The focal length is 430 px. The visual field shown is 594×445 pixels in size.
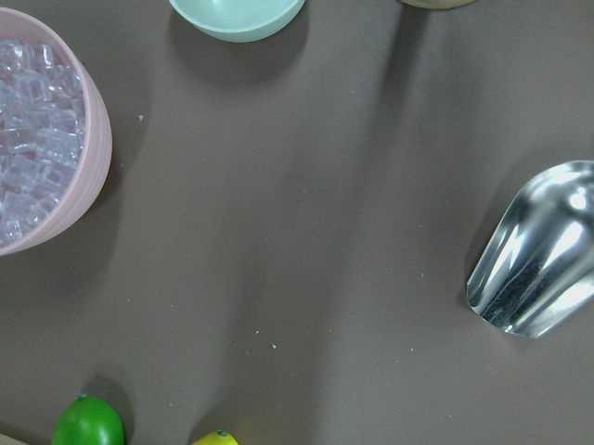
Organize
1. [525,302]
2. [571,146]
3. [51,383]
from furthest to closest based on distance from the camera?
[51,383] > [571,146] > [525,302]

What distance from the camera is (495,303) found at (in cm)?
34.6

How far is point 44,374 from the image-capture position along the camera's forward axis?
0.399 metres

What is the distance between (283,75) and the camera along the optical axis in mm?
399

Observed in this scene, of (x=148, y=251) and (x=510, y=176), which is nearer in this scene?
(x=510, y=176)

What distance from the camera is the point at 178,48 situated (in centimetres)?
41.3

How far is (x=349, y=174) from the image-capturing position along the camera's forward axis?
0.384 meters

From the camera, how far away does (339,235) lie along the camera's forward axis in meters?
0.380

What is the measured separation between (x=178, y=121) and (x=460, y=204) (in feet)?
0.881

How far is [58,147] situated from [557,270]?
415 mm

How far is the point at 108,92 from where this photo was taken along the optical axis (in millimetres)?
417

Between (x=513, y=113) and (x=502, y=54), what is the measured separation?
55mm

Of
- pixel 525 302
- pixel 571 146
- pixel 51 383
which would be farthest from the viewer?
pixel 51 383

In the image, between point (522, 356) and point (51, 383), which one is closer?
point (522, 356)

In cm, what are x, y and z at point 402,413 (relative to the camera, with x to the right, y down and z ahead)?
(8.8, 16.3, 36.2)

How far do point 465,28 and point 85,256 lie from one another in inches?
16.04

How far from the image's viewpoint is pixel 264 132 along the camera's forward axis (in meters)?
0.396

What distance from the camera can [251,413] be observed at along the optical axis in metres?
0.375

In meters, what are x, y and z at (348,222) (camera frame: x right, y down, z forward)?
(0.045, 0.002, 0.380)

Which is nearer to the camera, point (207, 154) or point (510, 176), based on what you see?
point (510, 176)

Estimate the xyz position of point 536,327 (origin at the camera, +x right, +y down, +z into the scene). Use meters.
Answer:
(0.190, 0.085, 0.340)

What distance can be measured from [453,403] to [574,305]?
0.125 m

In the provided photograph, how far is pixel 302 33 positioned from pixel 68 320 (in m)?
0.346
